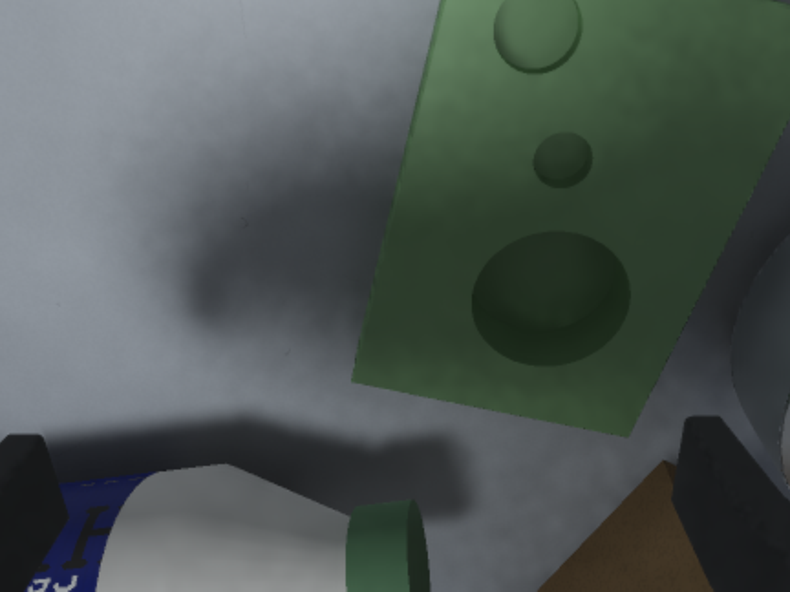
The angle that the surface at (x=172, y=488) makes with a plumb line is 13 deg.
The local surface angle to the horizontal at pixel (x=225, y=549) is 74 deg.
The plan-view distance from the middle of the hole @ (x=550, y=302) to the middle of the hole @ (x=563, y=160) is 1.2 inches.
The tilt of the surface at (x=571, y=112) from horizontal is 0 deg.
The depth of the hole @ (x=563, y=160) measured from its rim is 0.2 inches.
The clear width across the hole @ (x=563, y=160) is 0.4 inches.
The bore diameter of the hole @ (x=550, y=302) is 1.2 inches.
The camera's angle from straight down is 31 deg.
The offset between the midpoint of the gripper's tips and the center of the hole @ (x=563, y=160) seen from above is 2.1 inches.
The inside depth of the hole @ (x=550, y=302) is 0.5 inches.
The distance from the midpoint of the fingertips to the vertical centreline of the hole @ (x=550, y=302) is 1.4 inches.
